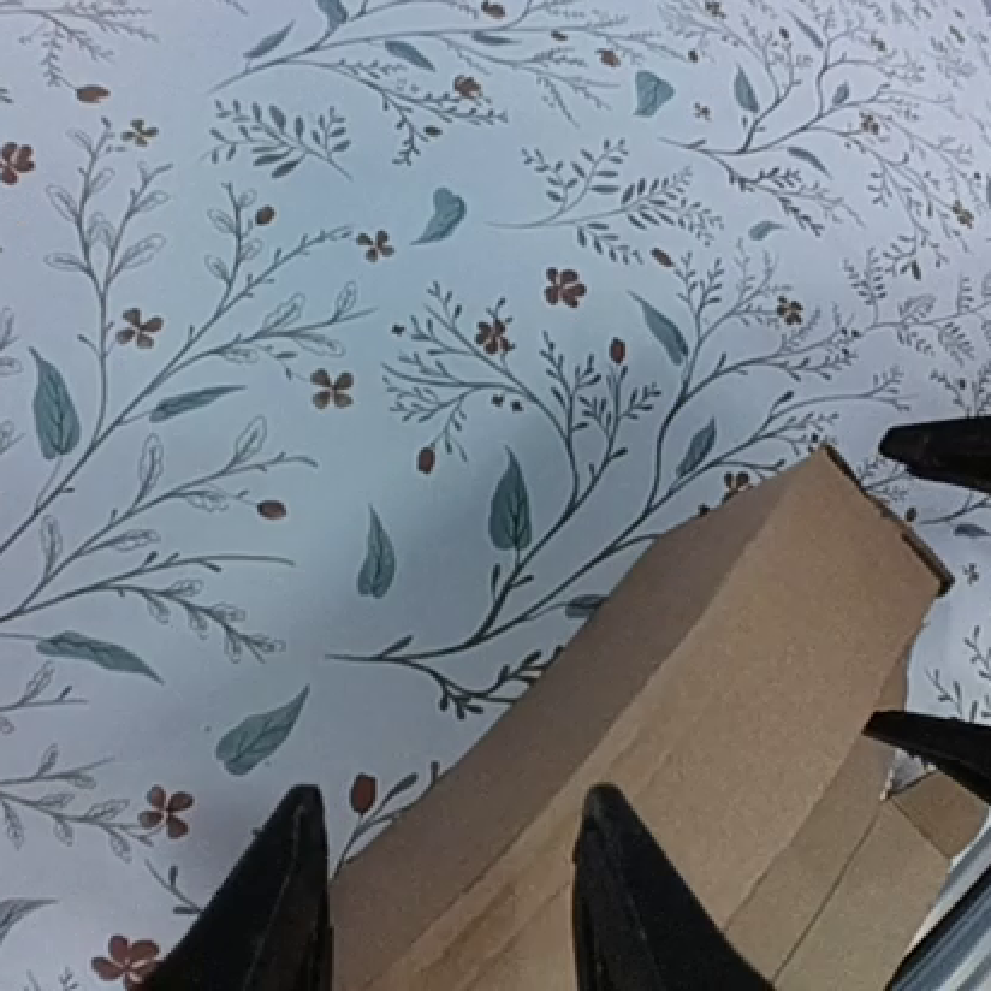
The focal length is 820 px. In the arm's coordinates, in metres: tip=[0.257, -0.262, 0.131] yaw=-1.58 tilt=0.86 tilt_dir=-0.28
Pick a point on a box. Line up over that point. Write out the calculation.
Box: at (717, 689)
Spot straight below the gripper: (310, 763)
Error right in the picture ~ 0.066 m
Error up in the picture ~ 0.019 m
Picture right, in the arm's axes = (cos(yaw), sin(yaw)) = (cos(-1.58), sin(-1.58)) = (-0.009, -1.000)
Picture up, in the arm's axes = (-sin(yaw), cos(yaw)) = (1.000, -0.009)
Move = error right * picture right + error up * picture up = 0.066 * (-0.009, -1.000) + 0.019 * (1.000, -0.009) = (0.018, -0.066) m
New position = tip + move = (0.257, -0.262) + (0.018, -0.066) = (0.275, -0.328) m
Distance to move = sqrt(0.018**2 + (-0.066)**2) = 0.068 m
Lined up already (within 0.02 m)? 0.068 >= 0.02, so no
